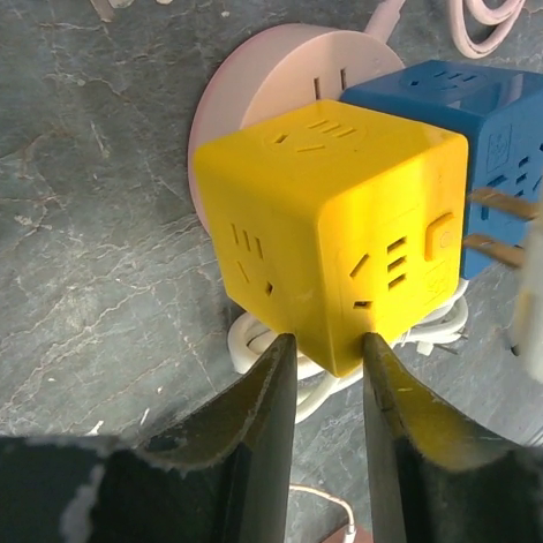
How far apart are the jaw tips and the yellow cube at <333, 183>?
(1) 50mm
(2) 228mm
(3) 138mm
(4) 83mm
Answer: (1) 50mm
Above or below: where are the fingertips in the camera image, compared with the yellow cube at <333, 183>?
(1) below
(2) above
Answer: (1) below
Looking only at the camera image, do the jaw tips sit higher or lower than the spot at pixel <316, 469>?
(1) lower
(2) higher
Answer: (2) higher
